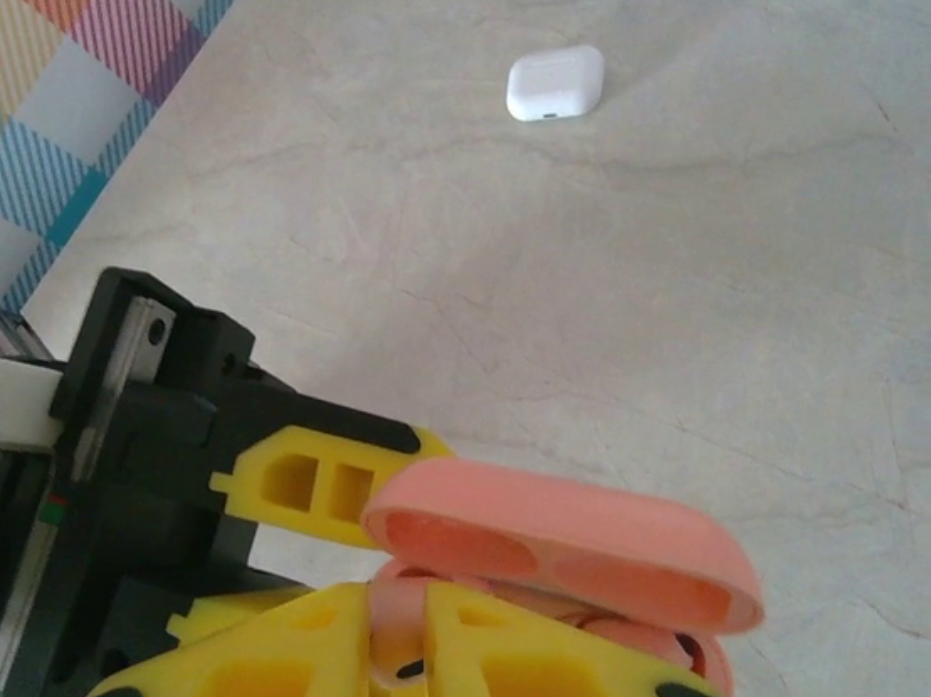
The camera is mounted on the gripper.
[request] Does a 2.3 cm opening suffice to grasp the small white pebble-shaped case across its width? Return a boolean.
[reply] False
